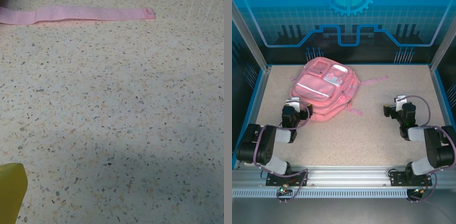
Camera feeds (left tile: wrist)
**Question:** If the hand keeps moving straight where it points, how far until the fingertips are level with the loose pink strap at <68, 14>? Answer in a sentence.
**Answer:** Only counting the approach direction, the loose pink strap at <68, 14> is forward of the fingertip plane by 24.9 centimeters.

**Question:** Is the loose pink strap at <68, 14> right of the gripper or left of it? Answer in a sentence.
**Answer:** Aligning the TCP with the loose pink strap at <68, 14> requires a shift to the left.

